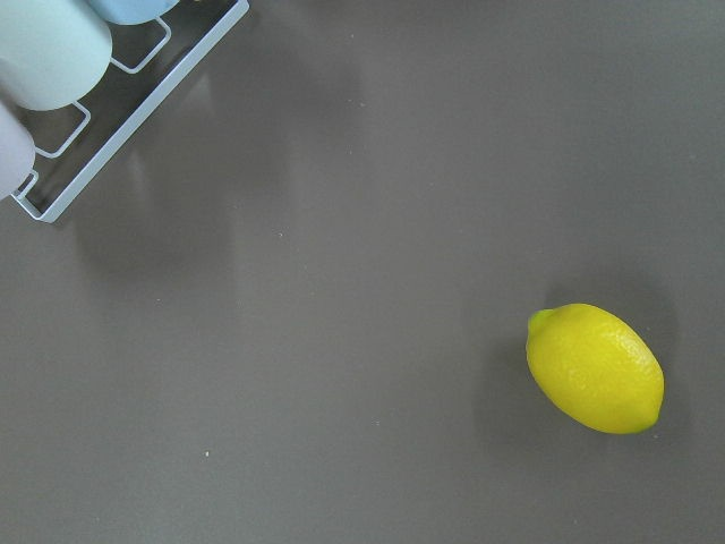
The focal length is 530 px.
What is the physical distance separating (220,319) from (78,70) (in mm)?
181

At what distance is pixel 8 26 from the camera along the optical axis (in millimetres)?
271

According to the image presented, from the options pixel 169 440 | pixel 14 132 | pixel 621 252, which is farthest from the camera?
pixel 169 440

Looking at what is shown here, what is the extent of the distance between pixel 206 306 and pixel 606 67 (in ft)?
1.09

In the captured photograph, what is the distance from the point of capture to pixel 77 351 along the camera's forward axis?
395 millimetres

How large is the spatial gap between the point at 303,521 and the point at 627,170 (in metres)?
0.33

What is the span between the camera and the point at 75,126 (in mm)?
403

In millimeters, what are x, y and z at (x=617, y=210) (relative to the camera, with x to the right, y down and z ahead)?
(174, -44, 360)

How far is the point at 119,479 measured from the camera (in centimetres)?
38.5

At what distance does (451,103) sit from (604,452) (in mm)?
261

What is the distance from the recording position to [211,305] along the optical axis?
0.39m

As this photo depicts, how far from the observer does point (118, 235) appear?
39.8 cm

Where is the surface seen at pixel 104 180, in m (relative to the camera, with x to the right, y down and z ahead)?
(-0.197, -0.072, 0.402)

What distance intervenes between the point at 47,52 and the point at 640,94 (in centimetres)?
37.4

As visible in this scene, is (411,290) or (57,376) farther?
(57,376)

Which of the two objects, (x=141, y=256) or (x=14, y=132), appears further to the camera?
(x=141, y=256)

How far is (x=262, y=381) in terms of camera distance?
1.242 feet

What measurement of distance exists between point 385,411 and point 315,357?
62 millimetres

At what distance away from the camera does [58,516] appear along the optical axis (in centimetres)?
38.8

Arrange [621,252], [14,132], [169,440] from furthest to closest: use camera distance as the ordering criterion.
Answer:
[169,440]
[621,252]
[14,132]

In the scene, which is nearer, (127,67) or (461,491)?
(461,491)

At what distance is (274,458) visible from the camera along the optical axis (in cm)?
37.4

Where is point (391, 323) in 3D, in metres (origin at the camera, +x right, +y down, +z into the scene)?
(0.020, 0.034, 0.371)
